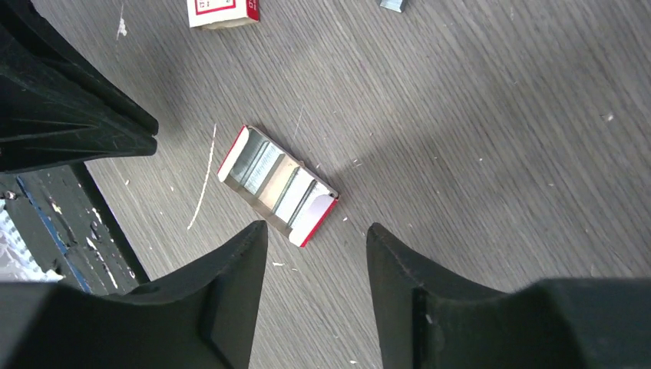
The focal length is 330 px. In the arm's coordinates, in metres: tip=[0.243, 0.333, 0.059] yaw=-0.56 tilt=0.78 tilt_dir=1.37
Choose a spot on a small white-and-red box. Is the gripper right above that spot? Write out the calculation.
Small white-and-red box: pixel (238, 15)
Where the gripper would land: (342, 207)
Offset right in the image ≈ -0.054 m
Offset up in the image ≈ 0.105 m
Image right, in the arm's axes = (cos(yaw), sin(yaw)) = (cos(-0.56), sin(-0.56)) = (0.847, -0.531)
Image up, in the arm's axes = (-sin(yaw), cos(yaw)) = (0.531, 0.847)
Move = offset right * image right + offset up * image up = -0.054 * (0.847, -0.531) + 0.105 * (0.531, 0.847) = (0.010, 0.118) m
Goal = tip + move = (0.243, 0.333) + (0.010, 0.118) = (0.253, 0.451) m
Distance to move = sqrt(0.010^2 + 0.118^2) = 0.118 m
Lined up (within 0.02 m)? 0.118 >= 0.02, so no
